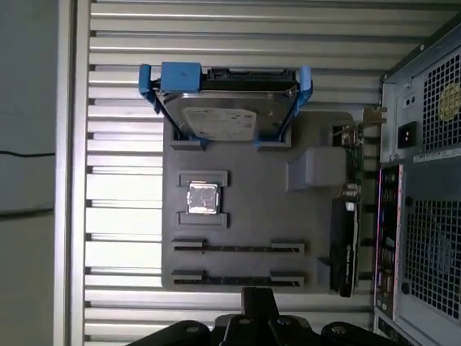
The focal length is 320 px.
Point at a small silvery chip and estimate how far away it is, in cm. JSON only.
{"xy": [203, 194], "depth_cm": 35.2}
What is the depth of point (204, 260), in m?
0.363
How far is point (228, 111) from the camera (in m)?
0.252
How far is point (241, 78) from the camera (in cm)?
21.7
